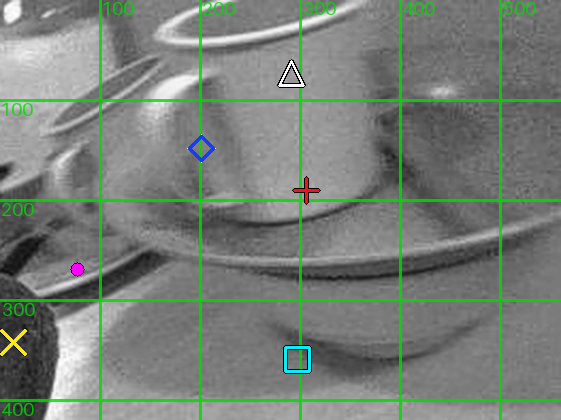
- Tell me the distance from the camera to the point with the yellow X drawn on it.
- about 8.8 cm
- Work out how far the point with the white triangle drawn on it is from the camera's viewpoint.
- about 29.1 cm
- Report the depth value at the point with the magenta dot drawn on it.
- about 43.9 cm
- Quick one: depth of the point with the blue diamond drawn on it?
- about 30.4 cm
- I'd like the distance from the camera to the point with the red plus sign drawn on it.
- about 31.0 cm
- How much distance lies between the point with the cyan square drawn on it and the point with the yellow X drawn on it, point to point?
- about 26.4 cm
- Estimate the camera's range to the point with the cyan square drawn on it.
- about 34.6 cm
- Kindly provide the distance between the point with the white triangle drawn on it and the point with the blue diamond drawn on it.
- about 4.1 cm
